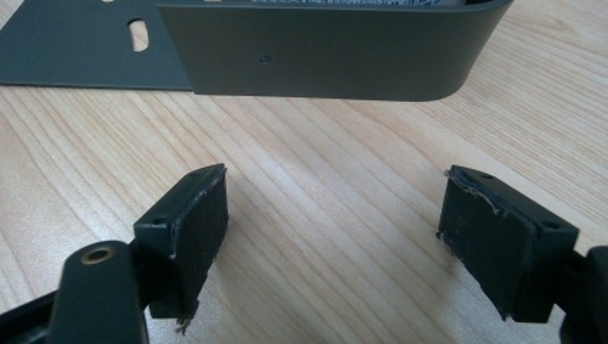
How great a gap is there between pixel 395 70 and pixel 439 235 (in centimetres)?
6.2

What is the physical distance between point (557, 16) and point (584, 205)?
10.7 cm

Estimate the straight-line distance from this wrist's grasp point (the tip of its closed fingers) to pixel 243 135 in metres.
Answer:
0.04

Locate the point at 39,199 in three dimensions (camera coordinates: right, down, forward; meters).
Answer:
(-0.094, 0.010, 0.109)

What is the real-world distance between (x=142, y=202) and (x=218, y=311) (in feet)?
0.15

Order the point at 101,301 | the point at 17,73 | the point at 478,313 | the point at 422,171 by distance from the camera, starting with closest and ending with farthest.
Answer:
the point at 101,301 → the point at 478,313 → the point at 422,171 → the point at 17,73

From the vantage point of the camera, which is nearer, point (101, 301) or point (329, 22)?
point (101, 301)

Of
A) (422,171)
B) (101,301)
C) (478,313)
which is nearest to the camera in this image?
(101,301)

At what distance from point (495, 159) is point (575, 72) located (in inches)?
2.62

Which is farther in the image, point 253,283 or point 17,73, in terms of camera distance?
point 17,73

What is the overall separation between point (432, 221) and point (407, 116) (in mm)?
45

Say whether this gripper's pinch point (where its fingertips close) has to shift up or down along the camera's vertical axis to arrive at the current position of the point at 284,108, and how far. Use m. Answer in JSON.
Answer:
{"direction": "up", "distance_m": 0.033}

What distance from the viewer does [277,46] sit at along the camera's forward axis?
0.358ft

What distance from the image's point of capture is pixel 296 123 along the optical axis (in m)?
0.12

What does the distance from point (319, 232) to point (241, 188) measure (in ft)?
0.10

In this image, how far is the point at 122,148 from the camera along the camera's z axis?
0.12 metres

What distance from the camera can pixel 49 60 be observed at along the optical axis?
0.462 feet

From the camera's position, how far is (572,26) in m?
0.15

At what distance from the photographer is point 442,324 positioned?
0.295 feet

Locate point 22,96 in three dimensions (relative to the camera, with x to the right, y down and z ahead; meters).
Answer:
(-0.121, -0.032, 0.133)

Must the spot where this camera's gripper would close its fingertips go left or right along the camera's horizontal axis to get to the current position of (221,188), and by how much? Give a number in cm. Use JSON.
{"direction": "left", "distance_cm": 3.1}

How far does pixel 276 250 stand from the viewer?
10.1 cm

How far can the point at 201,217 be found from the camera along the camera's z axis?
0.236ft

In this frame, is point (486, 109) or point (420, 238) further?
point (486, 109)

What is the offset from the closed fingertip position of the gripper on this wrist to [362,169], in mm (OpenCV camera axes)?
(13, -7, 2)

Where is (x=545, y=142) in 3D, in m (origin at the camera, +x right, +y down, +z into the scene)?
(0.094, -0.011, 0.120)

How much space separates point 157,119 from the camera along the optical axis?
0.13m
